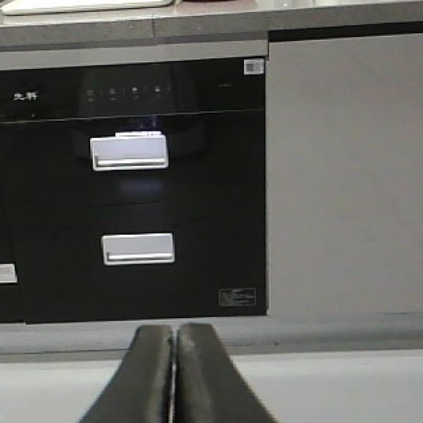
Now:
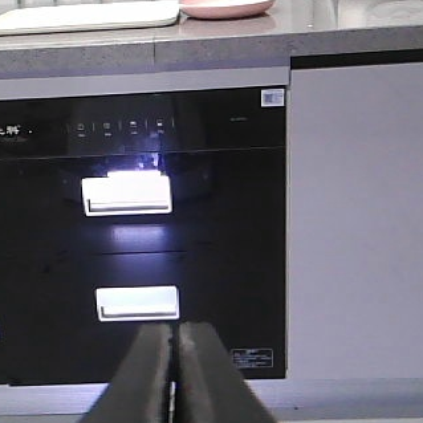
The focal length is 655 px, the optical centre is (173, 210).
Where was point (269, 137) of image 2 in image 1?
[252, 100]
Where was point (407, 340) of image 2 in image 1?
[372, 280]
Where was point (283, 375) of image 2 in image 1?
[264, 313]
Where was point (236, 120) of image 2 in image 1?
[223, 86]
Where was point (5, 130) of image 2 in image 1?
[25, 96]
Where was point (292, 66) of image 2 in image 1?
[270, 39]
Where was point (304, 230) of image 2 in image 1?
[282, 182]
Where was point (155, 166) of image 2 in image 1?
[154, 127]
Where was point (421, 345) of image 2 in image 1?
[384, 285]
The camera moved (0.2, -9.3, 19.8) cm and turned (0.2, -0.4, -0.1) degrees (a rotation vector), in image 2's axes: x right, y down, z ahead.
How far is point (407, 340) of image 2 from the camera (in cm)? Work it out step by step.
In image 1: (372, 280)
Lens distortion: small
With the camera's turn undone = (372, 280) rotated by (-0.2, 0.4, 0.1) degrees = (377, 283)
Shift in y = 283 - 340 = -57 px
Pixels from centre = 283 - 210 = 73 px
Depth = (focal length * move down - pixels from centre * move ahead) / shift = (655 * (-9.3) - 73 * 19.8) / (-57) = (-6091.5 - 1445.4) / (-57) = -7536.9 / (-57) = 132.2 cm
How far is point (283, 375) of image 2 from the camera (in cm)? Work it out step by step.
In image 1: (264, 313)
Lens distortion: small
With the camera's turn undone = (264, 313) rotated by (-0.2, 0.4, 0.1) degrees = (269, 316)
Shift in y = 316 - 375 = -59 px
Pixels from centre = 316 - 210 = 106 px
Depth = (focal length * move down - pixels from centre * move ahead) / shift = (655 * (-9.3) - 106 * 19.8) / (-59) = (-6091.5 - 2098.8) / (-59) = -8190.3 / (-59) = 138.8 cm
